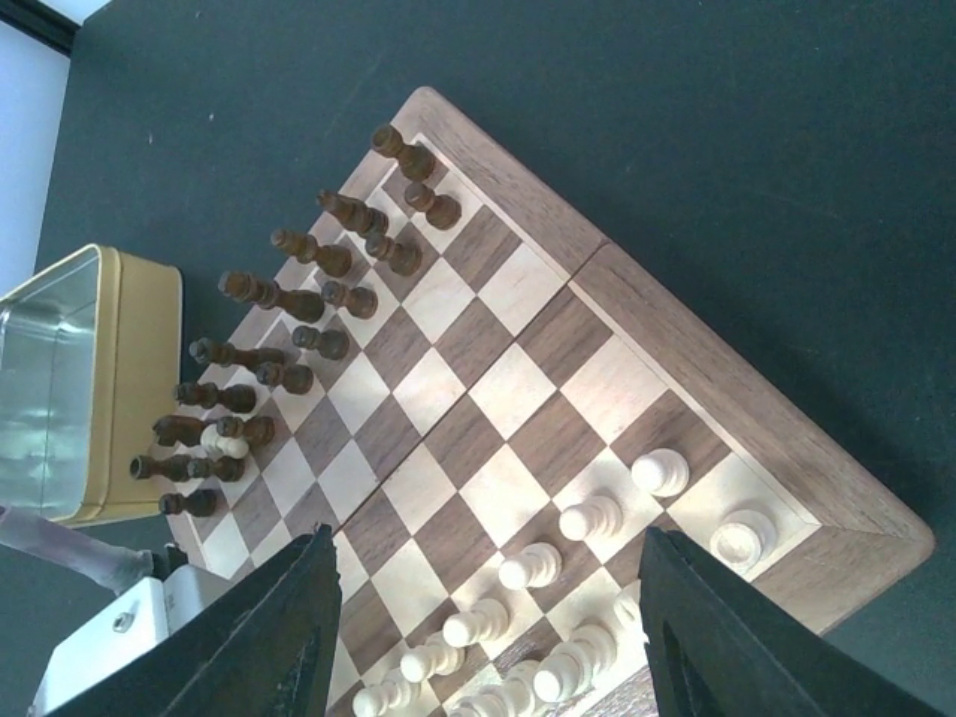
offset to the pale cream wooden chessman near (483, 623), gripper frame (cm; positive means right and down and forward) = (+0.0, +11.1, +8.1)
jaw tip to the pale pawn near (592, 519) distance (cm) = 10.5
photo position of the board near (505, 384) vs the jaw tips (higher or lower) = higher
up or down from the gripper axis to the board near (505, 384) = down
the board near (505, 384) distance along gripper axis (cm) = 14.2
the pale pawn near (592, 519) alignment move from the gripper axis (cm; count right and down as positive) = (+3.5, +5.9)
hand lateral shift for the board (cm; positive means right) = +0.8
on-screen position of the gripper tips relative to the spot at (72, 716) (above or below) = above
